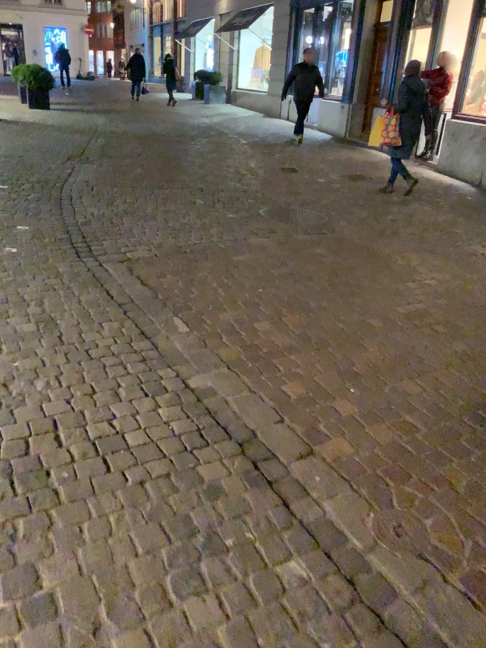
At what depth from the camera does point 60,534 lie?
161cm

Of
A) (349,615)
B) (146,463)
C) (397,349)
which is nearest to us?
(349,615)

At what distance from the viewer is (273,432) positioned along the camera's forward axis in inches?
85.7

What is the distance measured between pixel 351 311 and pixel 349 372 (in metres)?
0.76

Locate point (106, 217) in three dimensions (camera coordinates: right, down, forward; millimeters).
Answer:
(-1210, -885, 4797)

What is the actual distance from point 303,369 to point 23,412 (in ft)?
4.19

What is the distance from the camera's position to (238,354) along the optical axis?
273 cm

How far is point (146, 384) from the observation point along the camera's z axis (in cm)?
241

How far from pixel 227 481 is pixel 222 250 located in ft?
8.37

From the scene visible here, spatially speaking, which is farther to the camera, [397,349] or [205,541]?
[397,349]

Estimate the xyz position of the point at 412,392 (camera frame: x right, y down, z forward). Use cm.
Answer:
(79, 35, 250)

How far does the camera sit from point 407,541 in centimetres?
171

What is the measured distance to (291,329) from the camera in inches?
119

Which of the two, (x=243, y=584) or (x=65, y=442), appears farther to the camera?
(x=65, y=442)

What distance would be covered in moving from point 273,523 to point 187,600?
15.3 inches

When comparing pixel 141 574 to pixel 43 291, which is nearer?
pixel 141 574

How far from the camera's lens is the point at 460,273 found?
4156 millimetres

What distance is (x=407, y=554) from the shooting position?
65.5 inches

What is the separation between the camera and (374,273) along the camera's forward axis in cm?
400

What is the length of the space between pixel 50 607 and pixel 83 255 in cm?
286

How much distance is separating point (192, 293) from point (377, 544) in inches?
80.8

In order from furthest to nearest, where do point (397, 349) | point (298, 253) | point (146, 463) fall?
1. point (298, 253)
2. point (397, 349)
3. point (146, 463)

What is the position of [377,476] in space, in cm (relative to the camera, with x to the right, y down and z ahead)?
(50, 58, 198)
